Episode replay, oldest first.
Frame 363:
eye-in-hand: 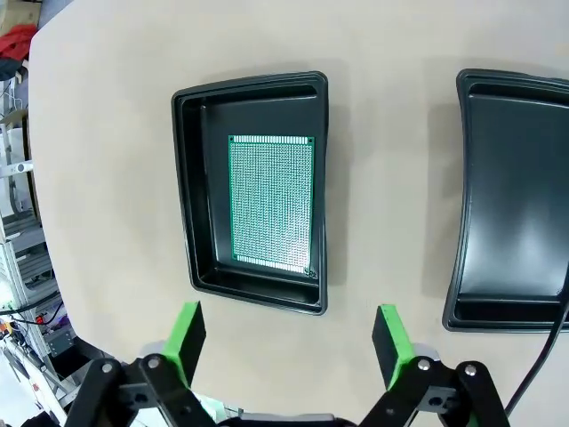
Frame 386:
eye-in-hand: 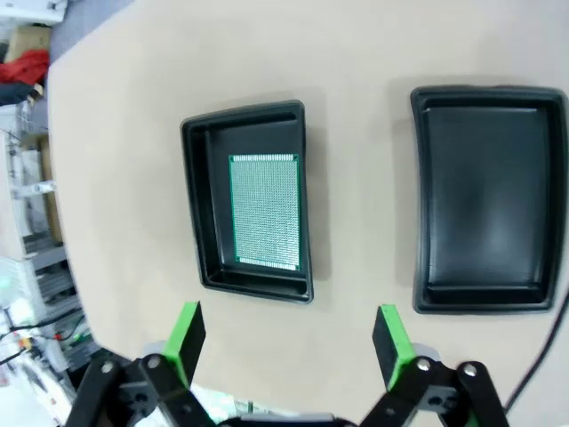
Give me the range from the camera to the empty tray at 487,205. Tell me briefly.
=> Roughly 239 millimetres.
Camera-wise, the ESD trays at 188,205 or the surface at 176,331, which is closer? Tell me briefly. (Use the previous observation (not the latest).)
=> Going with the surface at 176,331.
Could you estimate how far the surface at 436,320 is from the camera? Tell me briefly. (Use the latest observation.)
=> It's about 282 millimetres away.
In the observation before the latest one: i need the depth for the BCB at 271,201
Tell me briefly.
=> Looks like 278 millimetres.
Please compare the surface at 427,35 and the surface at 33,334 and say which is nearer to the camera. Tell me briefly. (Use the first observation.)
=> The surface at 427,35 is in front.
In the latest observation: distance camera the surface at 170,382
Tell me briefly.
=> I'd estimate 83 millimetres.
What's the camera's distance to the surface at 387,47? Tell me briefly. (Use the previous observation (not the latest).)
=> 208 millimetres from the camera.
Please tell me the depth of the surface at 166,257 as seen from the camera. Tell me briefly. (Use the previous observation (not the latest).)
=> It's 349 millimetres away.
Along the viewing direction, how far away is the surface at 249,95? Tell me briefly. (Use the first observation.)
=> Estimated at 252 millimetres.
